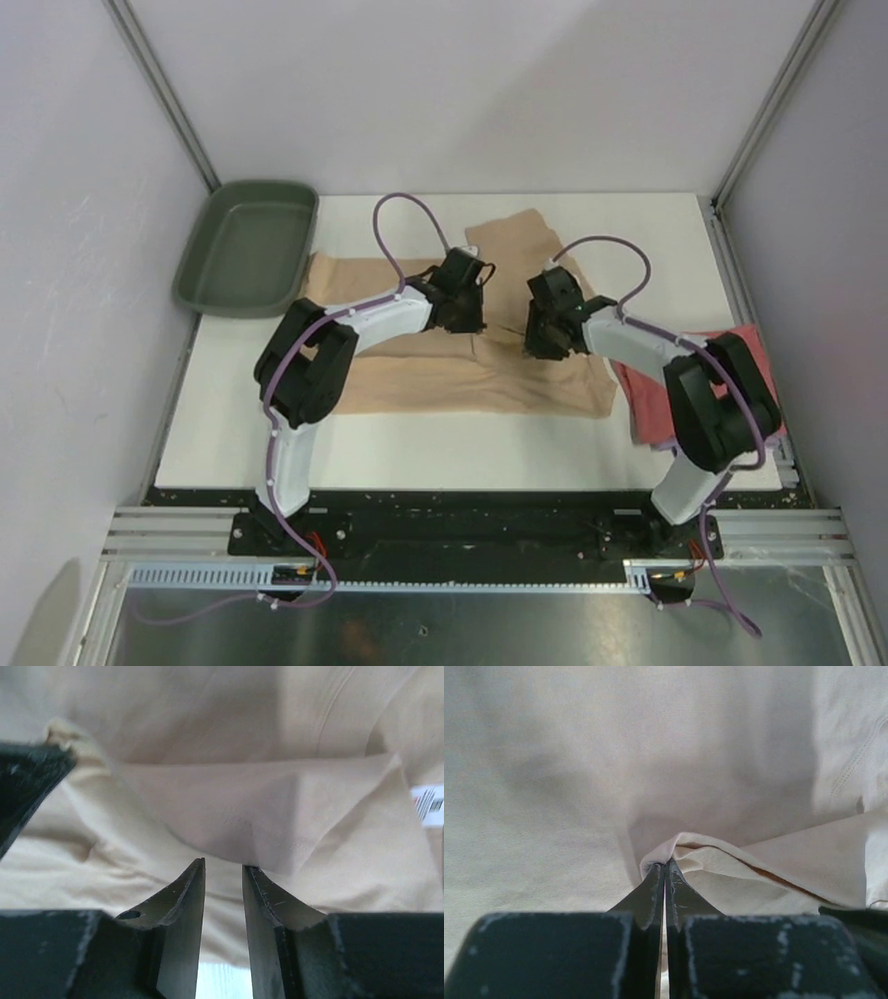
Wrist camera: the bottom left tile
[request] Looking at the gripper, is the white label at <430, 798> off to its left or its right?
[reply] right
